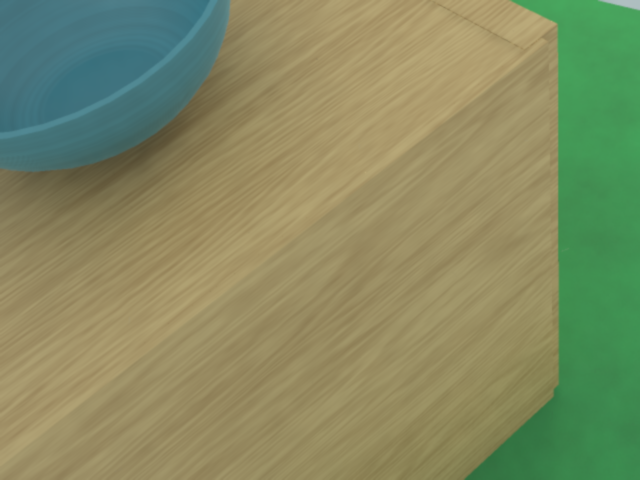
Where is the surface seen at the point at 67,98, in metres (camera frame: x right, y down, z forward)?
(-0.107, -0.060, 0.343)

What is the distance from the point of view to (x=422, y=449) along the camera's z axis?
1.457 feet

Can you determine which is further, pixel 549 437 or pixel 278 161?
pixel 549 437

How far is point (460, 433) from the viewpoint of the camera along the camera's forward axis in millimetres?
466

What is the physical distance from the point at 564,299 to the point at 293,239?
35.3cm

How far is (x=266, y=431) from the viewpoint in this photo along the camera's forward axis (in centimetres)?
33.1

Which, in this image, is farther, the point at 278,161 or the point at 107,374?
the point at 278,161

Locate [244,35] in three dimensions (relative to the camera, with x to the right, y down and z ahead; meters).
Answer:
(-0.032, -0.088, 0.348)

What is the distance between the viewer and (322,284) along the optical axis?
29.8 cm

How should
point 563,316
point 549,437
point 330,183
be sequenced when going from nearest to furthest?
1. point 330,183
2. point 549,437
3. point 563,316

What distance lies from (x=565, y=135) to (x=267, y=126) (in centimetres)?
41.9

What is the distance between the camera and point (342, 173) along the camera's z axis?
28.6 cm

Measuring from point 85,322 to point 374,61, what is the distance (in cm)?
14.8

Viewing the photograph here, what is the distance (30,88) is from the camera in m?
0.351

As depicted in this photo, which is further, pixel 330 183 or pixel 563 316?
pixel 563 316

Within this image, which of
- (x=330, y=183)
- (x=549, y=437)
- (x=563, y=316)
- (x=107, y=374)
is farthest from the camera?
(x=563, y=316)

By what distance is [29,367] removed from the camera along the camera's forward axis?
0.873ft

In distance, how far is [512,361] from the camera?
0.454 metres

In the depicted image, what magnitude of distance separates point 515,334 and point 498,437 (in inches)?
4.12

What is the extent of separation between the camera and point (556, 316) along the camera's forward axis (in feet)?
1.534

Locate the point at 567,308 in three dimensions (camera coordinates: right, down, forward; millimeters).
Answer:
(174, 48, 568)

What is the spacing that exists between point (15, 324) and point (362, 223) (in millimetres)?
126

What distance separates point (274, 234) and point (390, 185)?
4.7cm
